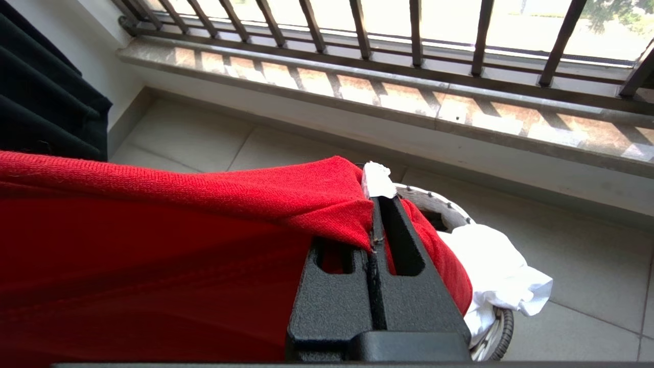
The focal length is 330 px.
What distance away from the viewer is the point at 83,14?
113.2 centimetres

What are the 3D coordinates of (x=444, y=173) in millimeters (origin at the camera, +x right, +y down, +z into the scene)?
(334, -32, 957)

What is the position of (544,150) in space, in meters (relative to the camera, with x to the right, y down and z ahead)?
(0.438, -0.069, 0.670)

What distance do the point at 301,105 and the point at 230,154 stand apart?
1.358 ft

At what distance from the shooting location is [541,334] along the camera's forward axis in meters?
0.746

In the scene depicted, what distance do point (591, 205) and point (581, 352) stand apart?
33.3cm

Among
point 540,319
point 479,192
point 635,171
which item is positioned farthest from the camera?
point 479,192

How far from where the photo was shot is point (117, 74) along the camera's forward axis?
4.352 feet

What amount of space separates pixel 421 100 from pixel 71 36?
1.232 meters

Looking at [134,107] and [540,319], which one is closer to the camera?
[540,319]

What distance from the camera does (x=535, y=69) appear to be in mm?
663

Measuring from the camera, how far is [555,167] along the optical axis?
2.380 ft

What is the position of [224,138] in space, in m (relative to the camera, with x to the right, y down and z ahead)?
(-0.409, -0.177, 1.293)

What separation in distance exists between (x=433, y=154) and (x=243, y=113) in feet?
2.381

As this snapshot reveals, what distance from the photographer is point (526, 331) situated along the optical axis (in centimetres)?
75.6

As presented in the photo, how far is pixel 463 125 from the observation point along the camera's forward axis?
72.4 cm

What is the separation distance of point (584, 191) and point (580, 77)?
0.272 metres

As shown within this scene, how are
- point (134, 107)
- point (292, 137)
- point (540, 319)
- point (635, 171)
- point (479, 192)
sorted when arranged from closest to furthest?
point (635, 171), point (540, 319), point (479, 192), point (292, 137), point (134, 107)

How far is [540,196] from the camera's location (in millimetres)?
844

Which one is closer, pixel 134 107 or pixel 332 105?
pixel 332 105

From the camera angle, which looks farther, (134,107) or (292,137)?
(134,107)

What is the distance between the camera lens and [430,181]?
3.215 ft

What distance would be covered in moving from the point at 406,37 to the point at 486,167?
0.377 metres
